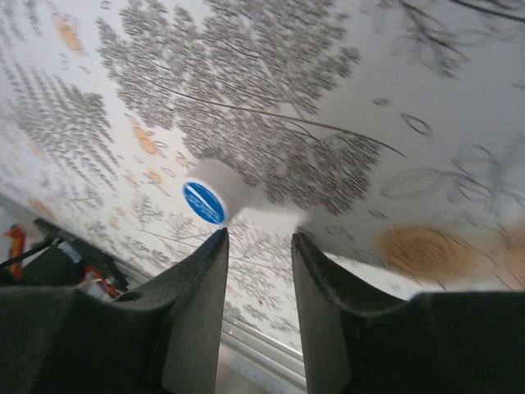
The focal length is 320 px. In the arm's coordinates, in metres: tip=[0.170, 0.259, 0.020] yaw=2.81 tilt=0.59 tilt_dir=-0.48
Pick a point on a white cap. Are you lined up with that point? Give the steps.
White cap: at (207, 199)
Spot straight below the gripper: (270, 224)
Offset right in the picture ≈ -0.025 m
Offset up in the picture ≈ 0.016 m
Picture right, in the arm's axes = (cos(yaw), sin(yaw)) = (cos(2.81), sin(2.81)) = (-0.946, 0.326)
Picture up, in the arm's axes = (-sin(yaw), cos(yaw)) = (-0.326, -0.946)
Move = offset right * picture right + offset up * picture up = -0.025 * (-0.946, 0.326) + 0.016 * (-0.326, -0.946) = (0.018, -0.023) m
Target = tip + move = (0.170, 0.259) + (0.018, -0.023) = (0.188, 0.236) m
Distance to move = sqrt(0.018^2 + (-0.023)^2) = 0.029 m
Lined up (within 0.02 m)? 0.029 >= 0.02, so no
